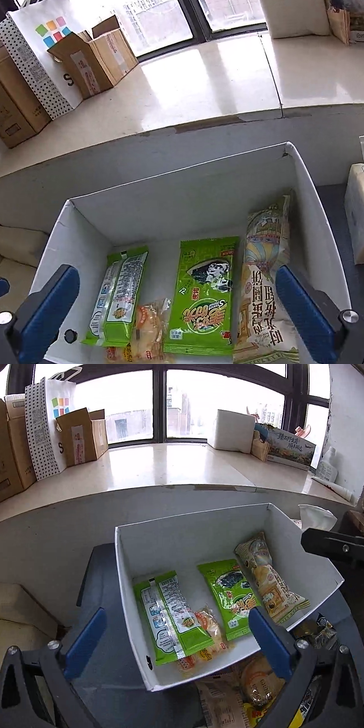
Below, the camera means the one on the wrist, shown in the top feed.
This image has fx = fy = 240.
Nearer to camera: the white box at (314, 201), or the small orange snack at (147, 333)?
white box
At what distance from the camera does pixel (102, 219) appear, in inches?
12.4
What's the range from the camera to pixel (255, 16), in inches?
24.0
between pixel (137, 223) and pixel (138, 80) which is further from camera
pixel (138, 80)
